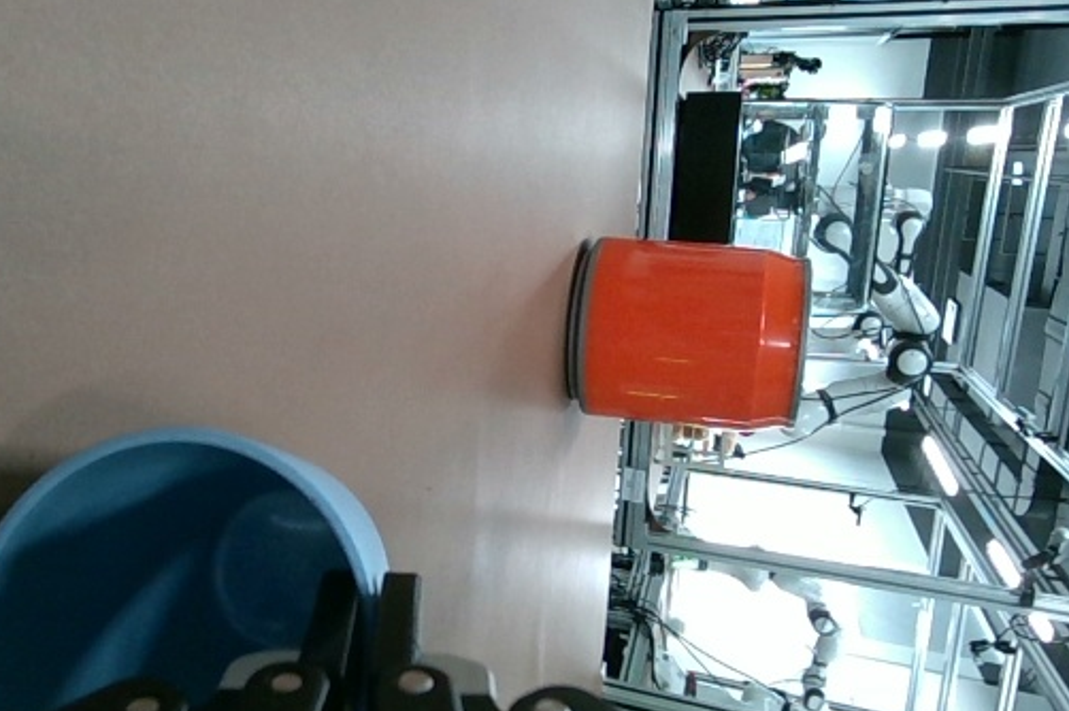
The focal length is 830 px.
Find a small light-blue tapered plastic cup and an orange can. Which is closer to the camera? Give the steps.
Small light-blue tapered plastic cup: pixel (167, 554), depth ≈ 19.8 cm
Orange can: pixel (682, 331), depth ≈ 71.5 cm
Depths: 19.8 < 71.5
Closer to the camera: small light-blue tapered plastic cup
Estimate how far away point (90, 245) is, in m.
0.19
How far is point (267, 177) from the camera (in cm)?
25.9
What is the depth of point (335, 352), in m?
0.32
